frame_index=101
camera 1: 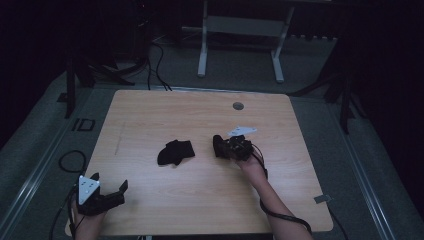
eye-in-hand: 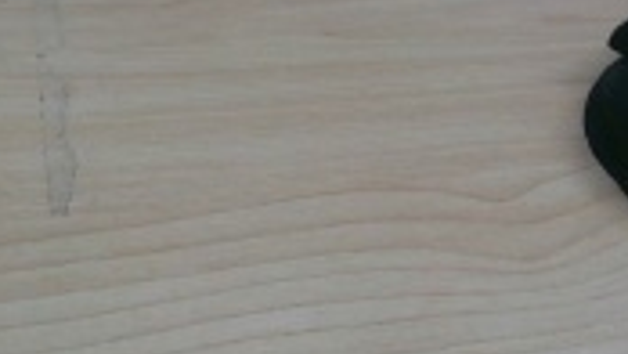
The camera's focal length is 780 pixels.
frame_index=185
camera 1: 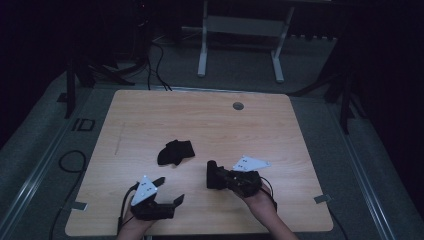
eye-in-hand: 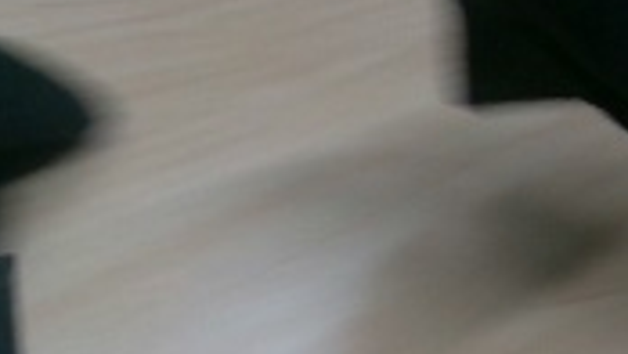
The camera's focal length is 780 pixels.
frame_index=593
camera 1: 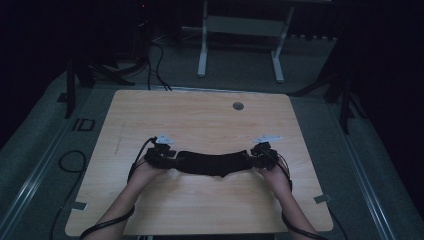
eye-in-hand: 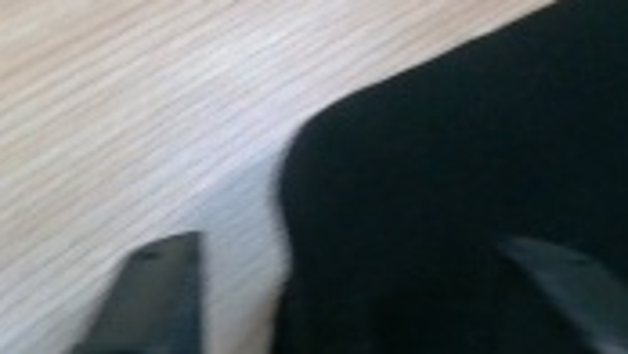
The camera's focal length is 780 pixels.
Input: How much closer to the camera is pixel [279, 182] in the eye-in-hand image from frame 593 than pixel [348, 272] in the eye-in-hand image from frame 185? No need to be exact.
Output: 85 millimetres
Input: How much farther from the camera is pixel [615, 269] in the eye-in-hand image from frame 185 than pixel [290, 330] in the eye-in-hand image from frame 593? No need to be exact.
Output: 133 millimetres
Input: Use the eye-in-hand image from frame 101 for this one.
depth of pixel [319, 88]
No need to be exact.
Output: Around 268 millimetres
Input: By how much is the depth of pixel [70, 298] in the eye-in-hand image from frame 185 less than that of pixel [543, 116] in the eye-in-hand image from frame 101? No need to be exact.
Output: 62 millimetres
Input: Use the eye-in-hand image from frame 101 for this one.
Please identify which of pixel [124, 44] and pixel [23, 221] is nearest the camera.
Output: Pixel [23, 221]
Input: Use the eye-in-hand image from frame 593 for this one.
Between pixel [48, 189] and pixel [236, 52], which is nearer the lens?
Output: Pixel [48, 189]
